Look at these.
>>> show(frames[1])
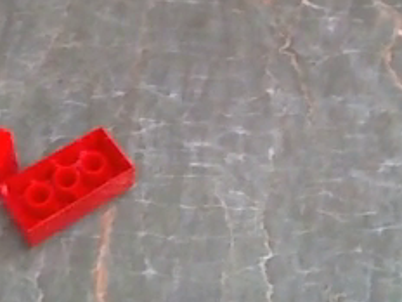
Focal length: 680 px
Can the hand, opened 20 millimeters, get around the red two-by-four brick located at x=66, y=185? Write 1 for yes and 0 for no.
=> 0
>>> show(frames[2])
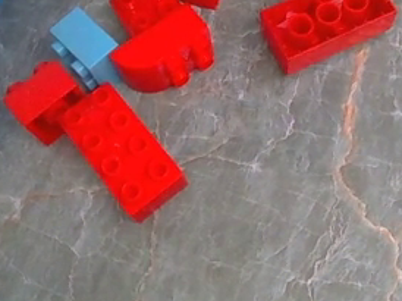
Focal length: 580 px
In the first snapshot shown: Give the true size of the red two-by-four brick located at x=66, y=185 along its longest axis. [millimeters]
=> 65 millimeters
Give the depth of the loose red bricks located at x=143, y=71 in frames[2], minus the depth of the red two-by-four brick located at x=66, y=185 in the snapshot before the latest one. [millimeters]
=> -71 millimeters
